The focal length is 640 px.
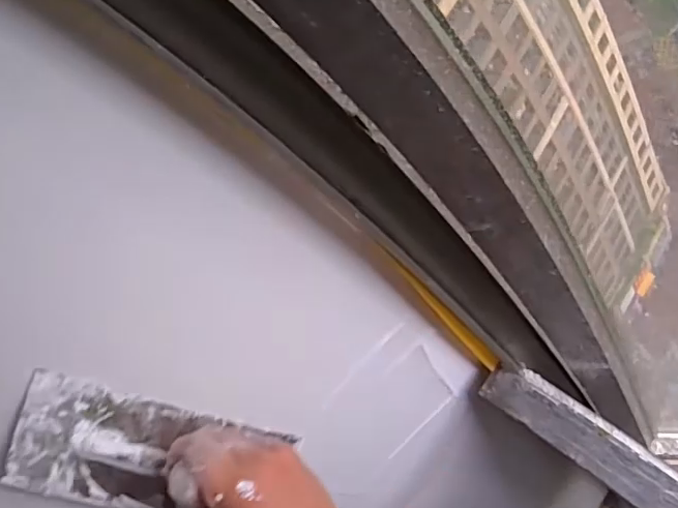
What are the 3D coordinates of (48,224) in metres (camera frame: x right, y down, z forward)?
(-0.159, -0.019, 0.327)

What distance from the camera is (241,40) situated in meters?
0.329

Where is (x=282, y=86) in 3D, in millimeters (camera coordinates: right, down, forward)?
(-29, -95, 351)

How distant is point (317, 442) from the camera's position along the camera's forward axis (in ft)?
1.766

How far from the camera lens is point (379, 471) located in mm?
615

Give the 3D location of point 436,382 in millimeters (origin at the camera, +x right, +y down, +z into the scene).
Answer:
(99, 125, 621)

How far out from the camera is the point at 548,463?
3.050ft

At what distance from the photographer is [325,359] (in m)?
0.509

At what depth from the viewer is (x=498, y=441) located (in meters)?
0.771

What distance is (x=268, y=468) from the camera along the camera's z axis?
37.4cm

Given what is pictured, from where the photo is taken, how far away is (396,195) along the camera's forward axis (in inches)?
17.38

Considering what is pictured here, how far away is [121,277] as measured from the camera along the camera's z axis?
36.8cm
